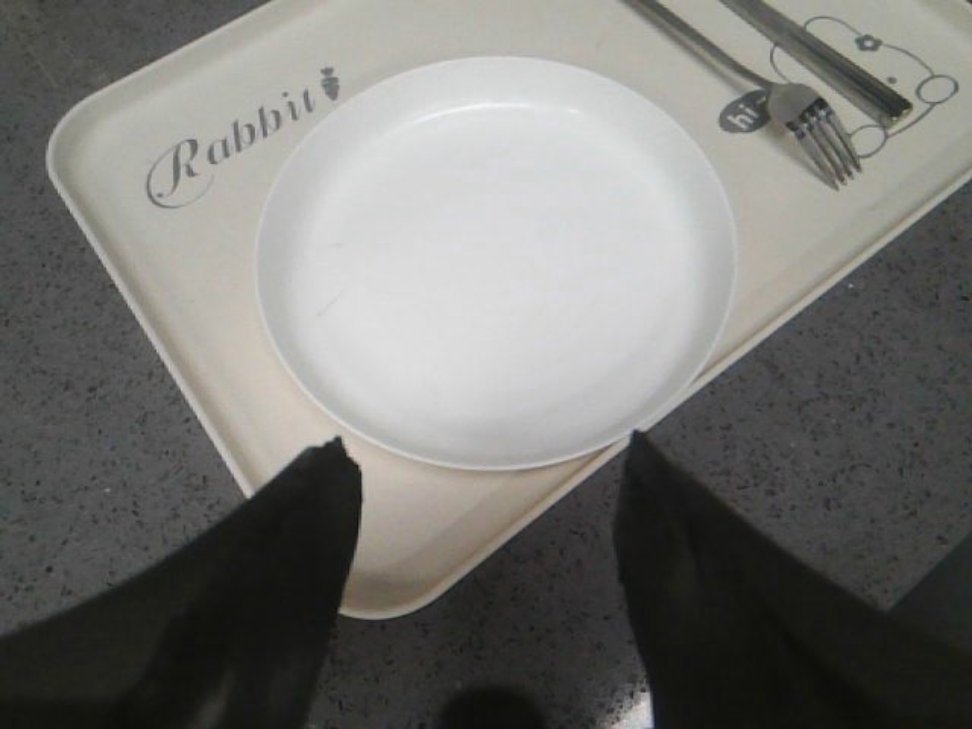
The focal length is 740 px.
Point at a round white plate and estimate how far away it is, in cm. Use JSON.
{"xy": [497, 243], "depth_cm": 30.6}
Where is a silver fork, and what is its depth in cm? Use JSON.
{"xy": [795, 105], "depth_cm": 32.1}
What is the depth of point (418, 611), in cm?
24.6
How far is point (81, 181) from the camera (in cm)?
32.4
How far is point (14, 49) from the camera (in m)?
0.37
